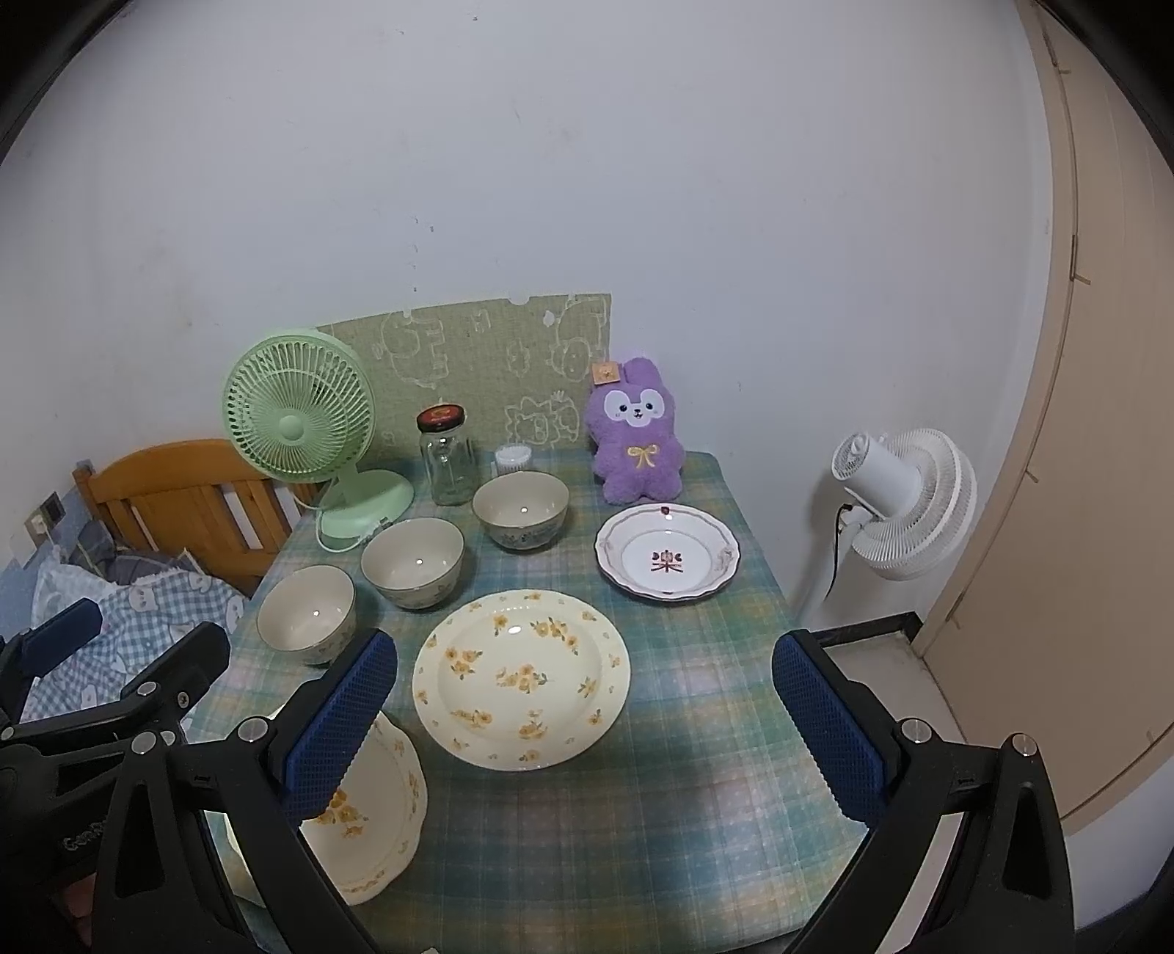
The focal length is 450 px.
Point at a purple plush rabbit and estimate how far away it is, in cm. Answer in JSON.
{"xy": [636, 434], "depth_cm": 64.0}
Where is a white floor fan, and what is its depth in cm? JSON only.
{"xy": [906, 500], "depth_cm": 62.9}
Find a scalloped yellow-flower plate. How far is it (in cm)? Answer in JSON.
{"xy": [366, 815], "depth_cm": 29.1}
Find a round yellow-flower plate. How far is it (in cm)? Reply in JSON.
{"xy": [521, 678], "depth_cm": 42.0}
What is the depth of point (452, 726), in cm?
34.9
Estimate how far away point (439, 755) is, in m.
0.353
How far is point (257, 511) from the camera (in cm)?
78.7
